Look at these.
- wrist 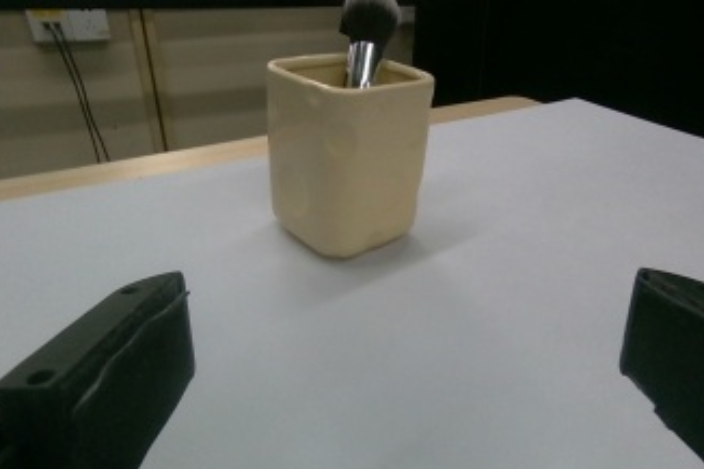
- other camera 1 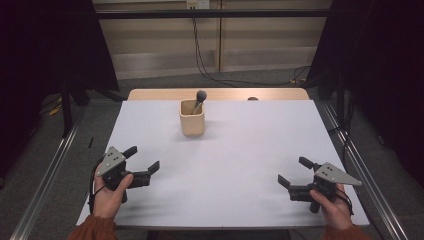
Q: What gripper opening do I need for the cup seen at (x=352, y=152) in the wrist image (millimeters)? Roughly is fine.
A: 95 mm.
